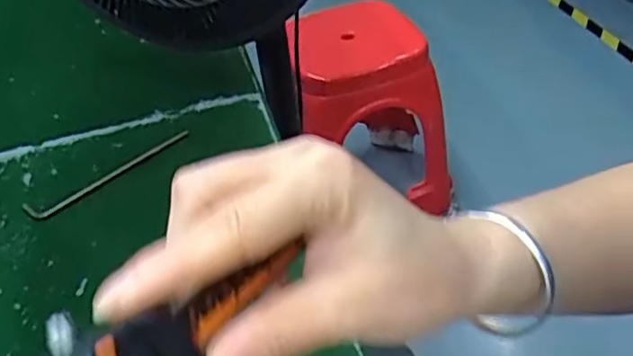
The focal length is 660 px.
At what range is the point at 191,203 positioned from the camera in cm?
21.5

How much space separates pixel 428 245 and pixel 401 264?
0.048ft

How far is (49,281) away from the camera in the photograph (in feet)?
1.521

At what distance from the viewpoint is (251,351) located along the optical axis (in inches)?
7.48

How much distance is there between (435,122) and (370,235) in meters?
1.200

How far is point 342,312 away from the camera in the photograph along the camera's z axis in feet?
0.671

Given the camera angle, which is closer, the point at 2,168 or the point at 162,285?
the point at 162,285

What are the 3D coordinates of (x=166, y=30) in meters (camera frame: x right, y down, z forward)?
(-0.140, -0.138, 0.614)

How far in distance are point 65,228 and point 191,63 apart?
0.214 meters

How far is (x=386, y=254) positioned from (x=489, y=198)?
1816mm

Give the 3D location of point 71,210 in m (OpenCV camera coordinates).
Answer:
(-0.194, 0.026, 0.520)

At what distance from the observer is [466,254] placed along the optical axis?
238mm

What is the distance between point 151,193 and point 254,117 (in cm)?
12.0

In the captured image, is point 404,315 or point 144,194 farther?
point 144,194

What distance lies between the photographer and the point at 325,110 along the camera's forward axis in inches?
49.64

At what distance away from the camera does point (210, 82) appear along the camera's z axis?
64.9cm

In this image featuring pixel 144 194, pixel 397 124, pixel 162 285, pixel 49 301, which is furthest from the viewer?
pixel 397 124

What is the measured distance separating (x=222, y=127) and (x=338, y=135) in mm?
758

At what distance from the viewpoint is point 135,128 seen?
59.9 cm

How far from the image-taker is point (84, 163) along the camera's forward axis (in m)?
0.568

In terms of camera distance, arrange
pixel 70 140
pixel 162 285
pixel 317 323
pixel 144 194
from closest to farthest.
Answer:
1. pixel 162 285
2. pixel 317 323
3. pixel 144 194
4. pixel 70 140

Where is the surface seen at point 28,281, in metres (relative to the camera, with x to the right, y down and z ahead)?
(-0.204, 0.074, 0.465)

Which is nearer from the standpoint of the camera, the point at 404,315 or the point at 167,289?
the point at 167,289
